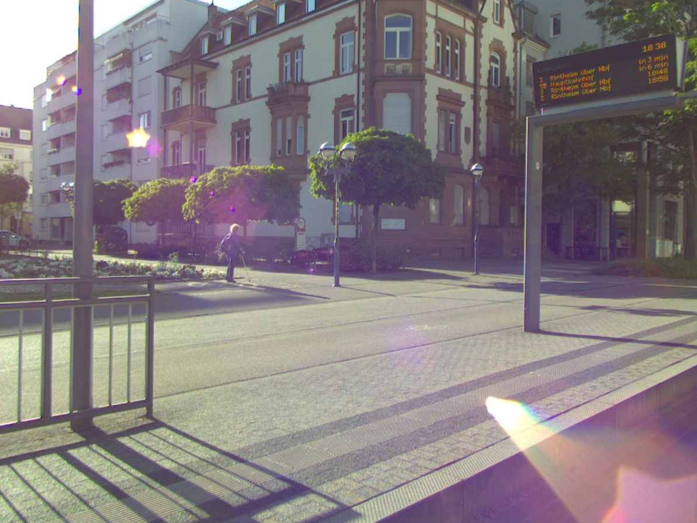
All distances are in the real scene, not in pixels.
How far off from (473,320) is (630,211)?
4028 centimetres

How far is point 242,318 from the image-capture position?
9.76 m

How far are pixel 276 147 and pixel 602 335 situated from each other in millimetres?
28813

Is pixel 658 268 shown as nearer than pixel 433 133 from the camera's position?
Yes

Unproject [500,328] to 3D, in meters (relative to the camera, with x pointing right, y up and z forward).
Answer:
(2.02, -0.86, 8.26)

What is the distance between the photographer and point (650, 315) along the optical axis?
32.1 ft

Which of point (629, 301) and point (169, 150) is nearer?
point (629, 301)

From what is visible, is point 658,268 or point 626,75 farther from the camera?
point 658,268

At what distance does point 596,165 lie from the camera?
32.6 metres

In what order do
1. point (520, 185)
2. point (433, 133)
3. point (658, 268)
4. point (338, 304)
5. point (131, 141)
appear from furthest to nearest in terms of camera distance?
point (131, 141) → point (520, 185) → point (433, 133) → point (658, 268) → point (338, 304)

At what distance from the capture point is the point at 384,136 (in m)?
20.6

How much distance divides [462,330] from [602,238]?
33.8 m

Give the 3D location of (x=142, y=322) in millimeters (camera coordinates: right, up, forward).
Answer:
(-3427, -982, 9356)

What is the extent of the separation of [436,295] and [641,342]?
695 cm

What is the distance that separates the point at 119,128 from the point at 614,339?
169 ft

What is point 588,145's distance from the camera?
32891 millimetres

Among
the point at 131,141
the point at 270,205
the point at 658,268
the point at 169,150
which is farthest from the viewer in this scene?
the point at 131,141

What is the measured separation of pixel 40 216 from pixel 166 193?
133 ft

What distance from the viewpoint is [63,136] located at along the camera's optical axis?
2268 inches

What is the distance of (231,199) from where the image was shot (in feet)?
82.0

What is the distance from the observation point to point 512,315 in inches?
387

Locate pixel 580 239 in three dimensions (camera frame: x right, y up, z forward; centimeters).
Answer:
(1468, 140, 3961)

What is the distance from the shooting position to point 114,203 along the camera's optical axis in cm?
3686
